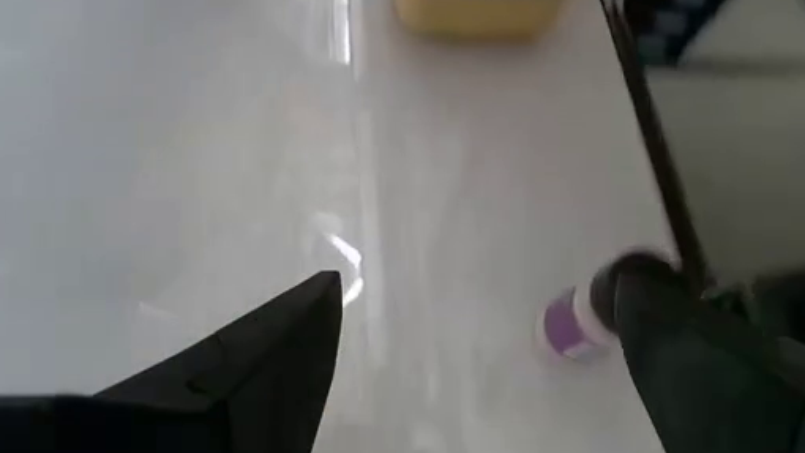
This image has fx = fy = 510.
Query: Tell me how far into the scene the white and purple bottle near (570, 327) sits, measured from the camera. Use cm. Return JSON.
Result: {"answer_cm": 30}
